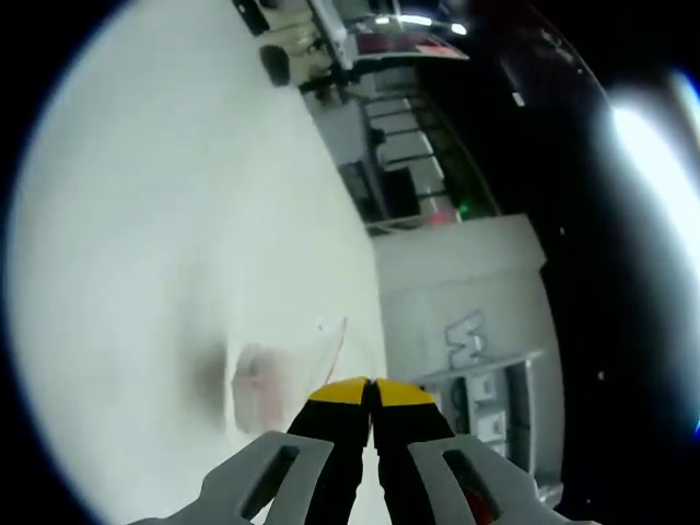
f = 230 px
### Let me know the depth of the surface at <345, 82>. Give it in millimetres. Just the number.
473

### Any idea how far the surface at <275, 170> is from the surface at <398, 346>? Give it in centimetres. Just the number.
259.0

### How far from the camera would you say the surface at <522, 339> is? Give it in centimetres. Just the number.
226.2

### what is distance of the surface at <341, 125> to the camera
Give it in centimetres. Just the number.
203.0

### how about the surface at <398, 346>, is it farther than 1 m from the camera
yes

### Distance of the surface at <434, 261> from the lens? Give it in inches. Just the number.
108.2

